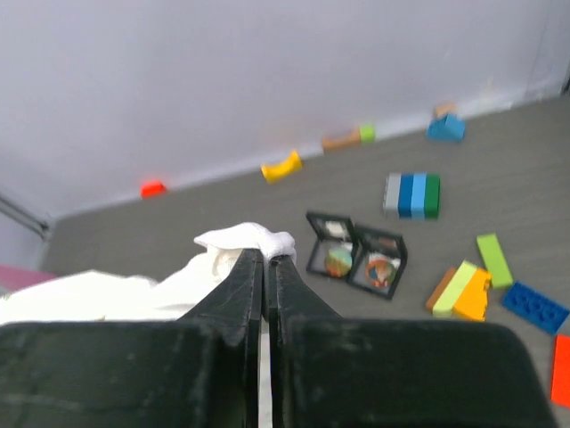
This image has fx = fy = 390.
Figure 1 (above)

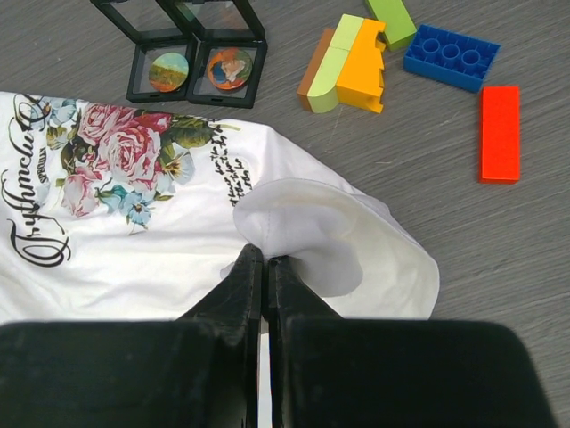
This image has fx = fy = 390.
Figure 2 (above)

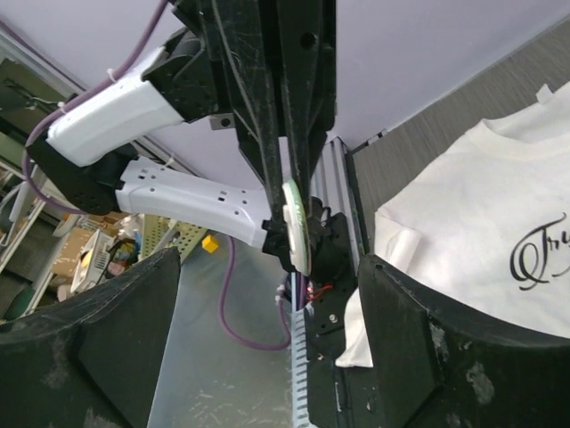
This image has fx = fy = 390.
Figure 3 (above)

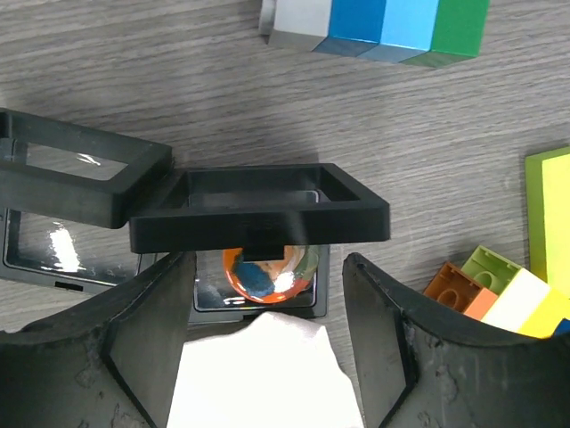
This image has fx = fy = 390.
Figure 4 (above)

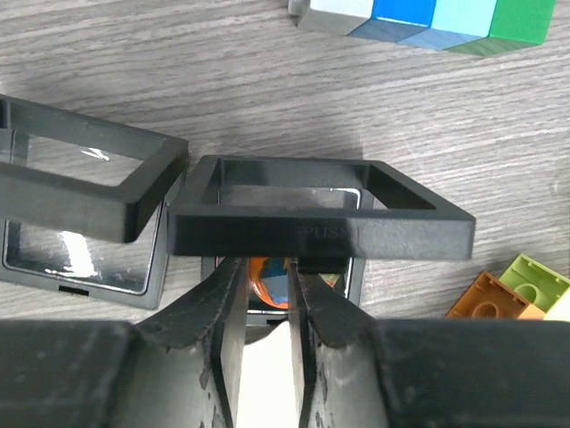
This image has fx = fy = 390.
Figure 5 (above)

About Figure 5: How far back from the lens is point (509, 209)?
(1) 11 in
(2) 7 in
2
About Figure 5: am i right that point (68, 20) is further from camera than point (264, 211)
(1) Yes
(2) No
1
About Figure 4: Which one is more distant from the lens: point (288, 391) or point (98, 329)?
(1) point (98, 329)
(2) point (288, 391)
2
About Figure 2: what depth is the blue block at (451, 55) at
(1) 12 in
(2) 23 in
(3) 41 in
1
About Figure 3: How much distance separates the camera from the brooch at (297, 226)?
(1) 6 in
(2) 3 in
1
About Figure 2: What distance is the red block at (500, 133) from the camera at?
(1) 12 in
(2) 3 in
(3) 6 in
1
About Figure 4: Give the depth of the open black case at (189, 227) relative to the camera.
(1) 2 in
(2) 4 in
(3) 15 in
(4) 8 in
2
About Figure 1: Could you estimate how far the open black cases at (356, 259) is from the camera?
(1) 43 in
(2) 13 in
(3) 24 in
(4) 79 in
3
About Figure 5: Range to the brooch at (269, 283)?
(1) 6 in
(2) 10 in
1
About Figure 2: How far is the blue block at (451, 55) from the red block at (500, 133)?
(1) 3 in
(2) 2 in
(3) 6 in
1
